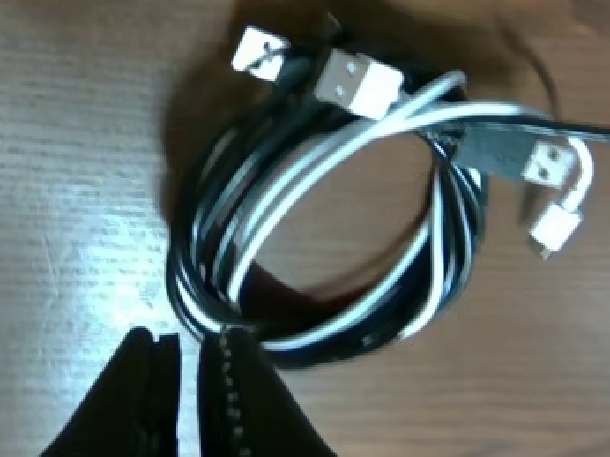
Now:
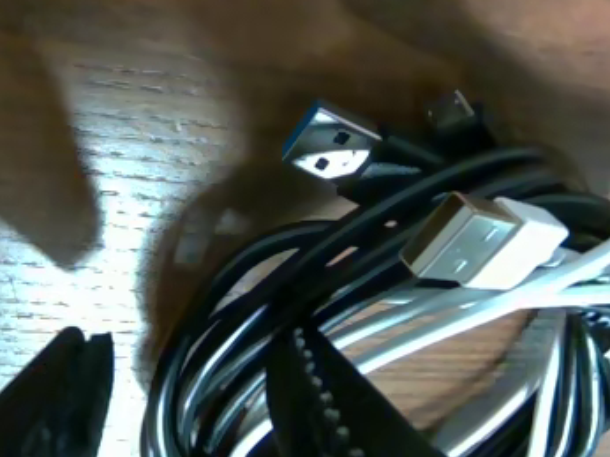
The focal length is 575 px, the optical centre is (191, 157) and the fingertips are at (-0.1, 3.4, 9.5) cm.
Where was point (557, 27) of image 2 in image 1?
out of view
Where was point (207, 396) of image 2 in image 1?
[208, 231]
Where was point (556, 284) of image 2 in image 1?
[403, 113]
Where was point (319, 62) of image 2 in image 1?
[244, 3]
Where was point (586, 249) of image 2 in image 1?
[418, 89]
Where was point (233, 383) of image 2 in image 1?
[224, 220]
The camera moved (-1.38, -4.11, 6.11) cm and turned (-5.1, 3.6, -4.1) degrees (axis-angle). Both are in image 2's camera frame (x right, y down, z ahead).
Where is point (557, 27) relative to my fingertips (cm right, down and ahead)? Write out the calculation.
Match in image 1: out of view, so can't triangulate
Estimated depth ≈ 10.2 cm
Right of the camera = (x - centre x) · depth / focal length = (557 - 191) · 10.2 / 575 = 6.5 cm
Down from the camera = (y - centre y) · depth / focal length = (27 - 157) · 10.2 / 575 = -2.3 cm
From the fingertips = (right, down, depth) - fingertips = (6.5, -2.3, 10.2) - (-0.1, 3.4, 9.5) = (6.6, -5.7, 0.7) cm
Would the fingertips close on that exact spot? no
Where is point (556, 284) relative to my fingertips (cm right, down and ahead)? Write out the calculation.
Match in image 1: (403, 113)
Lens distortion: small
With the camera's turn undone = (403, 113) rotated by (5.1, -3.6, 4.1) degrees = (369, 76)
Parallax in y = 76 - 284 = -208 px
Pixels from centre = 76 - 157 = -81 px
Depth = (focal length · move down - pixels from centre · move ahead) / parallax = (575 · (-4.11) - (-81) · 6.11) / (-208) = (-2363.25 - (-494.91)) / (-208) = -1868.34 / (-208) = 9.0 cm
Right of the camera = (x - centre x) · depth / focal length = (556 - 191) · 9.0 / 575 = 5.7 cm
Down from the camera = (y - centre y) · depth / focal length = (284 - 157) · 9.0 / 575 = 2.0 cm
From the fingertips = (right, down, depth) - fingertips = (5.7, 2.0, 9.0) - (-0.1, 3.4, 9.5) = (5.8, -1.4, -0.5) cm
Would the fingertips close on that exact spot? no
